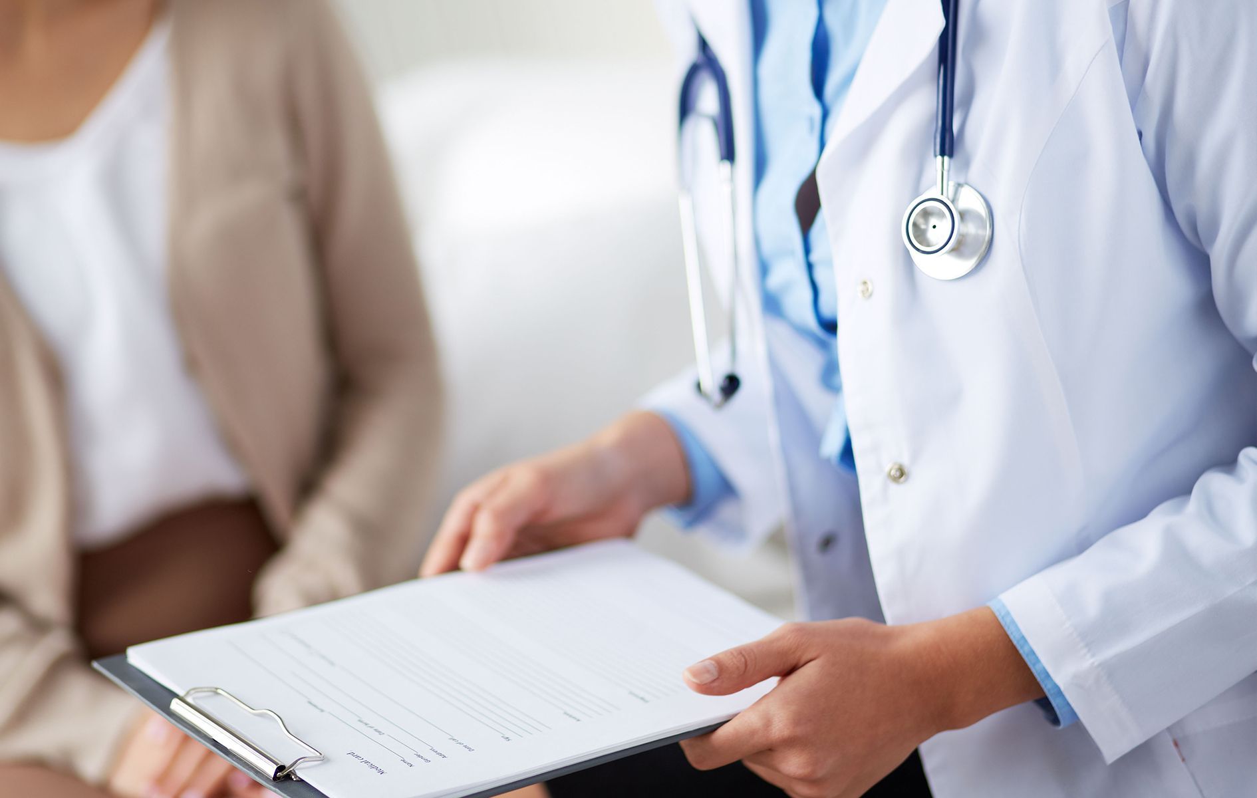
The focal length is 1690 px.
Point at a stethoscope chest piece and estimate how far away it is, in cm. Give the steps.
Location: (948, 231)
Edge pixels: (926, 274), (970, 185)
Size in pixels = sqrt((970 - 926)^2 + (274 - 185)^2) = 99 px
Actual size: about 5.9 cm
Depth = focal length * actual size / size in pixels = 1690 * 5.9 / 99 = 100.7 cm
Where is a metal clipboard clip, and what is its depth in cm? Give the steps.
Location: (240, 739)
Edge pixels: (173, 697), (322, 761)
Size in pixels = sqrt((322 - 173)^2 + (761 - 697)^2) = 162 px
Actual size: about 8.8 cm
Depth = focal length * actual size / size in pixels = 1690 * 8.8 / 162 = 91.8 cm
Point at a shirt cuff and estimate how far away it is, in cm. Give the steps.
Location: (1036, 666)
Edge pixels: (995, 600), (1069, 724)
Size in pixels = sqrt((1069 - 995)^2 + (724 - 600)^2) = 144 px
Actual size: about 8.6 cm
Depth = focal length * actual size / size in pixels = 1690 * 8.6 / 144 = 100.9 cm
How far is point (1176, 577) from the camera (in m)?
0.99
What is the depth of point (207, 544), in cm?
140.3
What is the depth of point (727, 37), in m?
1.21
